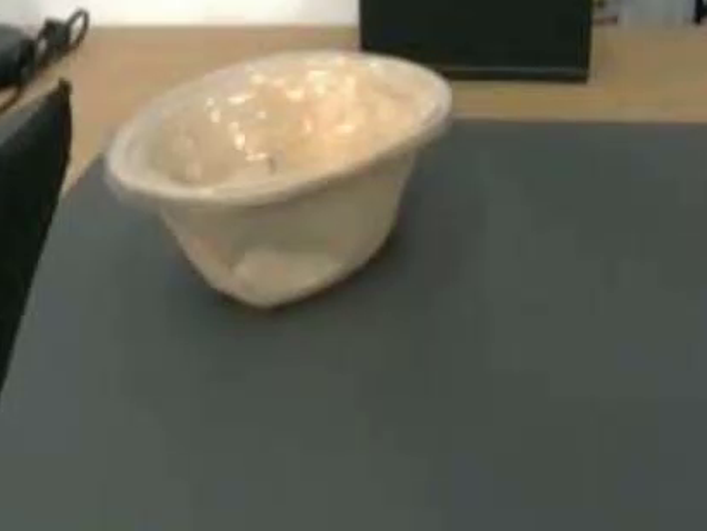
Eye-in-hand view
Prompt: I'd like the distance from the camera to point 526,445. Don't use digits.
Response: Thirty-nine centimetres.

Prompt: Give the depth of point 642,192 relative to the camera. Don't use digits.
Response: Fifty-seven centimetres.

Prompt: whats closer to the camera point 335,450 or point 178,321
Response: Point 335,450.

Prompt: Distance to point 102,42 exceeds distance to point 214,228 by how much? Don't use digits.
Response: Forty-five centimetres.

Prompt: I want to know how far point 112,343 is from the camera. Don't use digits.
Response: Forty-five centimetres.

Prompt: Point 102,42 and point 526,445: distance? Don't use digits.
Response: Sixty-four centimetres.

